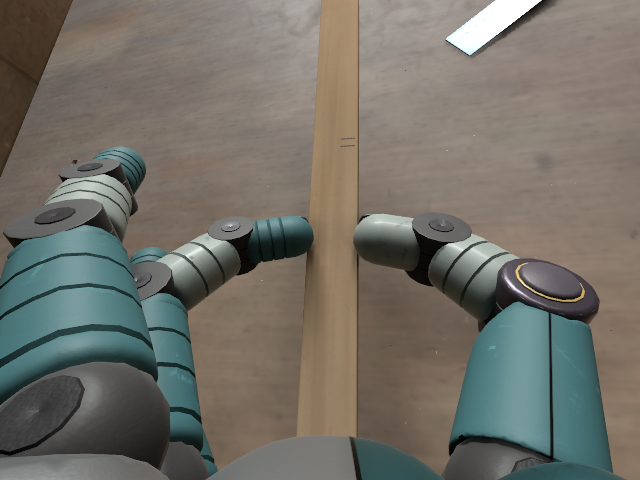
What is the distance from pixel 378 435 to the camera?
0.698ft

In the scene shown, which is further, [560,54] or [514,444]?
[560,54]

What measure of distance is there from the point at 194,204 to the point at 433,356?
10.76 inches

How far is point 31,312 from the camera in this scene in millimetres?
65

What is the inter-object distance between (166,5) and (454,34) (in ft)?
1.416

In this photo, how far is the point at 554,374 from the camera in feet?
0.281

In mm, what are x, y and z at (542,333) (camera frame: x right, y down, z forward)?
(74, 31, 97)

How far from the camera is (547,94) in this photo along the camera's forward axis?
0.868ft

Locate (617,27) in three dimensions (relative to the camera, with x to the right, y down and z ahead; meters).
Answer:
(0.274, -0.196, 0.269)

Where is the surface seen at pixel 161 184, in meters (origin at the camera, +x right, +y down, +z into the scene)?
(-0.183, -0.064, 0.338)

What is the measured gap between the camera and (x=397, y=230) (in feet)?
0.527

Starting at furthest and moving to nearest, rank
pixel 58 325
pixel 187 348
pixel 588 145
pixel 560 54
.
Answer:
1. pixel 560 54
2. pixel 588 145
3. pixel 187 348
4. pixel 58 325

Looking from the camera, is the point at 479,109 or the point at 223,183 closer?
the point at 479,109

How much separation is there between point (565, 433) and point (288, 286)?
0.693ft

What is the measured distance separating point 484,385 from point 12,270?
140 millimetres

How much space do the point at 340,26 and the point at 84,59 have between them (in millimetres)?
457

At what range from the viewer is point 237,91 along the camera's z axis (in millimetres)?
358

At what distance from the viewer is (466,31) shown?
0.998 ft

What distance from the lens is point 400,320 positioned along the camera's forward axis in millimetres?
234

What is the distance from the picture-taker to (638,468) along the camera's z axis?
177 millimetres

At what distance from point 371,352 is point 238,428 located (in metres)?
0.124

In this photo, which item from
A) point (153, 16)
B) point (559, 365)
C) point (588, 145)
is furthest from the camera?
point (153, 16)

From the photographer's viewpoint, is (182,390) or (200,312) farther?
(200,312)
